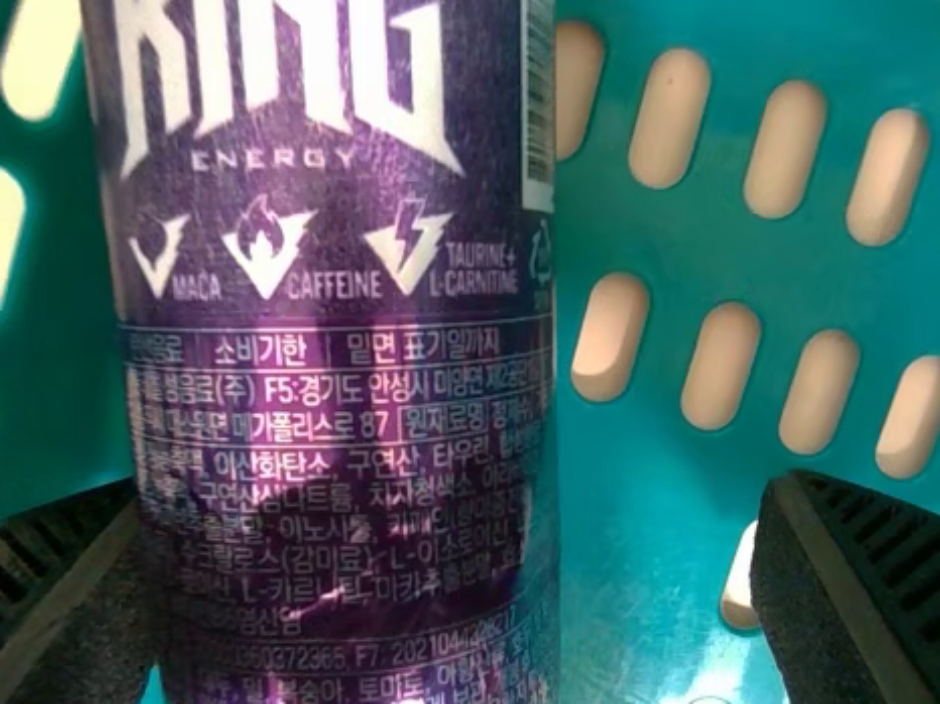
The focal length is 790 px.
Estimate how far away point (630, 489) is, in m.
0.139
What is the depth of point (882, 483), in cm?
14.0
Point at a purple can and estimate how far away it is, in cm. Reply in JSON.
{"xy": [345, 559], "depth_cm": 8.5}
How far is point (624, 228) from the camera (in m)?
0.130
